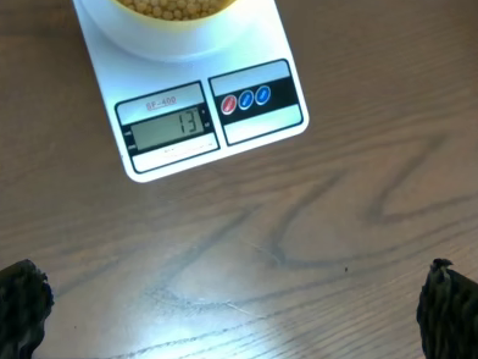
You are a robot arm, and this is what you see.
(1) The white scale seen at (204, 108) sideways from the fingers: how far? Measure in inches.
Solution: 1 in left
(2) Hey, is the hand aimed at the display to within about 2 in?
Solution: no
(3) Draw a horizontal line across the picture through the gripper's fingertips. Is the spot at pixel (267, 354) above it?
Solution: no
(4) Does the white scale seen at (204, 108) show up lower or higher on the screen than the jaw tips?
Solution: higher
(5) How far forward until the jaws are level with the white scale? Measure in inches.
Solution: 9 in
